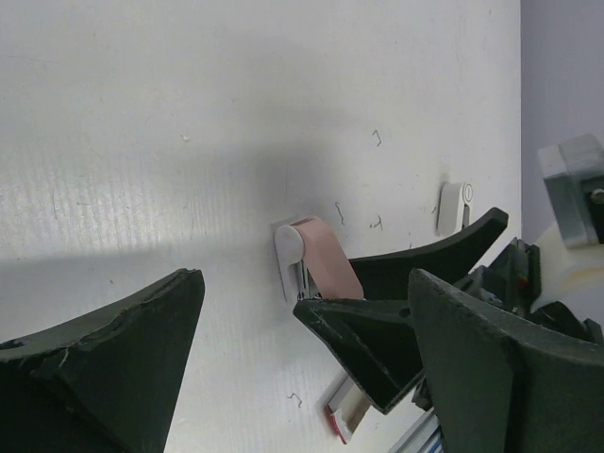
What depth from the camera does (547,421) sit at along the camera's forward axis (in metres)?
0.062

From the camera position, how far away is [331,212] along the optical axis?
0.292m

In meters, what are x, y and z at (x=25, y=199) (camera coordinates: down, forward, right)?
(-0.013, 0.151, -0.114)

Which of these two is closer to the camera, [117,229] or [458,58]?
[117,229]

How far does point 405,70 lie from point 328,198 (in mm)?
174

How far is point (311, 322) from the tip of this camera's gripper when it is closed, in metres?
0.086

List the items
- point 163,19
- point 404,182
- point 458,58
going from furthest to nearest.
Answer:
point 458,58 → point 404,182 → point 163,19

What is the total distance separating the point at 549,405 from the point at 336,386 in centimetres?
26.4

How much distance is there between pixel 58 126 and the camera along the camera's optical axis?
158 millimetres

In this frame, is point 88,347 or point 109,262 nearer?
point 88,347

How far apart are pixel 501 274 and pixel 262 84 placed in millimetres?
178

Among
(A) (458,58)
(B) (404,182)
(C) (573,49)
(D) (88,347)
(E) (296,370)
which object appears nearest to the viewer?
(D) (88,347)

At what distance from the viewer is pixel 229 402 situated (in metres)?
0.228

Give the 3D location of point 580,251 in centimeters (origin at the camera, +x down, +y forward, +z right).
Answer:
(0.9, 15.5, 11.8)

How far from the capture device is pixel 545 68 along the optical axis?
65.4cm

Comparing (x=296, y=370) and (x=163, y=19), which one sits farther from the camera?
(x=296, y=370)

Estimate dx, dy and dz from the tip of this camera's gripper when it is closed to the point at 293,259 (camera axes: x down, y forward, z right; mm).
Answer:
(1, 93, -6)

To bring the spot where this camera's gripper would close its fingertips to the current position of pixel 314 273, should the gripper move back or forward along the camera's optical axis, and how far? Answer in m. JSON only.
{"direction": "forward", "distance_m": 0.083}

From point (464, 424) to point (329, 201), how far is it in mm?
210

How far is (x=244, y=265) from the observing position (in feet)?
0.764

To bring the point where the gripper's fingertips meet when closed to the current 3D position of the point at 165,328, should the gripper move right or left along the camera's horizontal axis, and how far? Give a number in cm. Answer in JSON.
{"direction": "left", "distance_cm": 4.2}

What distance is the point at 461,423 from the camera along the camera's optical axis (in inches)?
3.81

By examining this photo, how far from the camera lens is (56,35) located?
0.513 ft

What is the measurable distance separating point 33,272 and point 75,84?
0.274 ft

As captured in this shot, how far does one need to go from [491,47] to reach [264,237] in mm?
504

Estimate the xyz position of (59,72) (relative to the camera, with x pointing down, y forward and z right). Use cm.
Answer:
(-6.8, 15.8, -10.5)

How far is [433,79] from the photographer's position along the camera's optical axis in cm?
41.1
